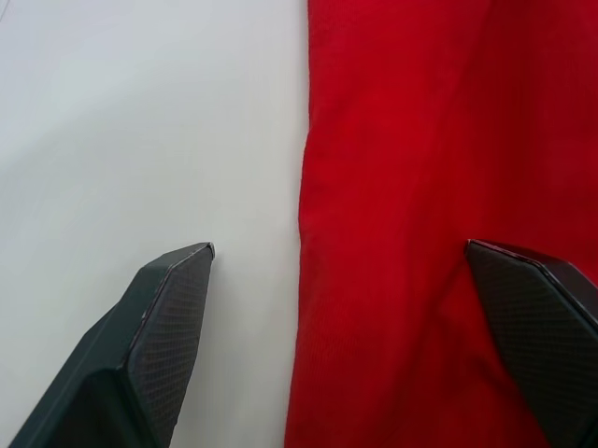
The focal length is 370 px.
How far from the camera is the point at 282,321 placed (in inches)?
3.71

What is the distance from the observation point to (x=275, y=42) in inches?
4.98

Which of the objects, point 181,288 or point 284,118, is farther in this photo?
point 284,118

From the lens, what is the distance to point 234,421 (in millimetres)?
87

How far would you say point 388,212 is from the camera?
0.094 m

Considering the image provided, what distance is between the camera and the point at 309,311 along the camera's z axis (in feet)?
0.288

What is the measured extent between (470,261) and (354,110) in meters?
0.051

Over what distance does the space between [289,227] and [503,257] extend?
54 millimetres

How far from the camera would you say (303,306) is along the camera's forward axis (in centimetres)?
9.2

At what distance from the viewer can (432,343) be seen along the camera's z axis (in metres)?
0.088

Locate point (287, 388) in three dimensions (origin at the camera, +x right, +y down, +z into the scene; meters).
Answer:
(-0.003, 0.039, 0.087)

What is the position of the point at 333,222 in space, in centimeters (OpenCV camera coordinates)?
(0.8, 0.0, 9.2)

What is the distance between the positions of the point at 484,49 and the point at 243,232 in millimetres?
88

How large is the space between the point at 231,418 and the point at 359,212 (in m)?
0.059

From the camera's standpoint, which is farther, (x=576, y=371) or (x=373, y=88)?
(x=373, y=88)

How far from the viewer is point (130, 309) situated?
0.064 metres

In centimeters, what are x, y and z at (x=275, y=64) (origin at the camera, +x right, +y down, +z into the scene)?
(-0.8, -5.3, 12.3)

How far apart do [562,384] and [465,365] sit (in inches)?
0.87

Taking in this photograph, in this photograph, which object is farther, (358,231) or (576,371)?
(358,231)

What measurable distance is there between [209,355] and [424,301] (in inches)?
2.22

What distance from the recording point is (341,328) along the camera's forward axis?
0.081 m
